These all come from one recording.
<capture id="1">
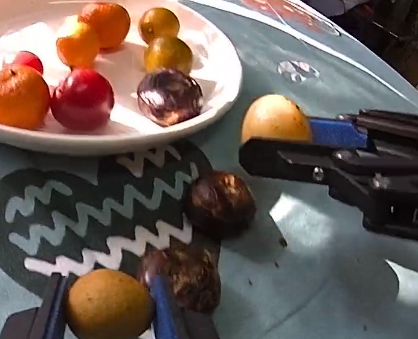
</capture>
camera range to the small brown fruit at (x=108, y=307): 0.097 m
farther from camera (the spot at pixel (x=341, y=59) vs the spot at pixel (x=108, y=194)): The spot at pixel (x=341, y=59)
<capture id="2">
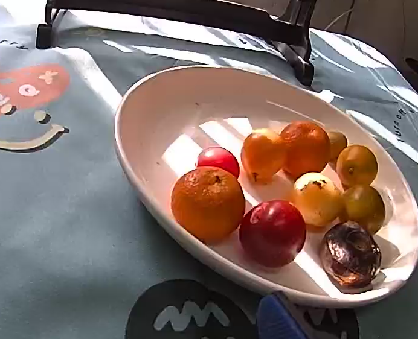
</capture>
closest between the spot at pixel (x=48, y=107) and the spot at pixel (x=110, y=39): The spot at pixel (x=48, y=107)
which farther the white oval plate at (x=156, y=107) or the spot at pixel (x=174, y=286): The white oval plate at (x=156, y=107)
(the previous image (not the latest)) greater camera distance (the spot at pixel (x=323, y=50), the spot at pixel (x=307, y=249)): The spot at pixel (x=323, y=50)
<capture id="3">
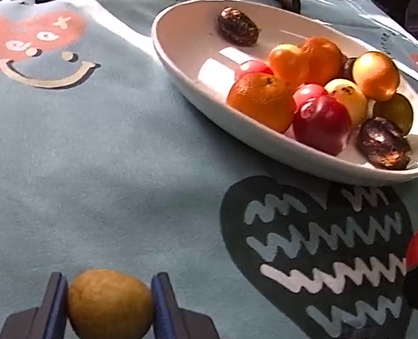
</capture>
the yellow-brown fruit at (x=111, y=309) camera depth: 0.099 m
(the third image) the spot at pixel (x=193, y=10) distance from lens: 0.333 m
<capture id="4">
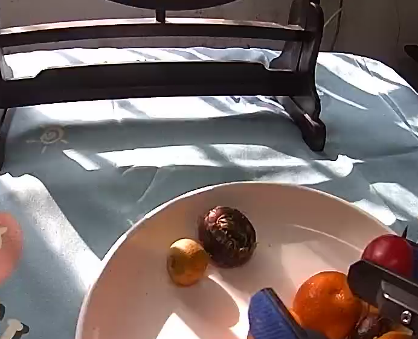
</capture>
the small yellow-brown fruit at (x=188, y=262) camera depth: 0.231 m
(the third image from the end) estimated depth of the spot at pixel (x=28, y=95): 0.290 m
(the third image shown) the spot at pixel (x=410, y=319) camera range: 0.182 m
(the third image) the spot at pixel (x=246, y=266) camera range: 0.181 m
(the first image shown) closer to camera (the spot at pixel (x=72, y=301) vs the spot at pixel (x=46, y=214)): The spot at pixel (x=72, y=301)
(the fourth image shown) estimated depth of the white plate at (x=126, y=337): 0.195 m
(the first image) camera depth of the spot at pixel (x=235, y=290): 0.195 m
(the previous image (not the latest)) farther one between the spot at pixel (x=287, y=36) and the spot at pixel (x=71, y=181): The spot at pixel (x=287, y=36)
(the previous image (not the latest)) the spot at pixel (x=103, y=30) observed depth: 0.317 m
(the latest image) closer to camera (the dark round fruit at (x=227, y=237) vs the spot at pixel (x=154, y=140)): The dark round fruit at (x=227, y=237)
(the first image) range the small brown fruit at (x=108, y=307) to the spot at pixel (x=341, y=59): 0.430 m
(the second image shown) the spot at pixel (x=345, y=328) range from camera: 0.211 m
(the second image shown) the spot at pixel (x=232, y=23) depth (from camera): 0.491 m
